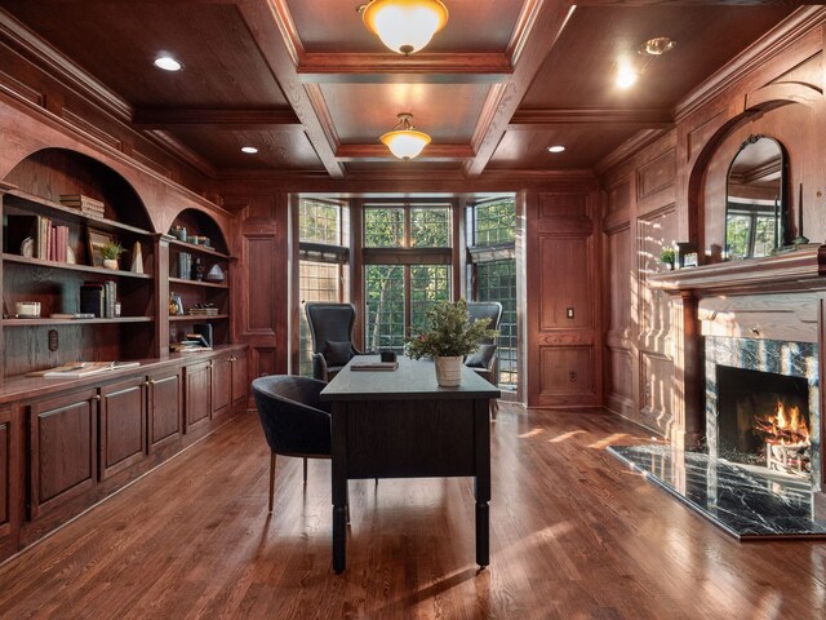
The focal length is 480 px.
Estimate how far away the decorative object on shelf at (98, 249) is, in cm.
353.9
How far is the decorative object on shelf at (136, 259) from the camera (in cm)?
387.3
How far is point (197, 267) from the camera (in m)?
5.191
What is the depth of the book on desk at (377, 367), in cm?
313.3
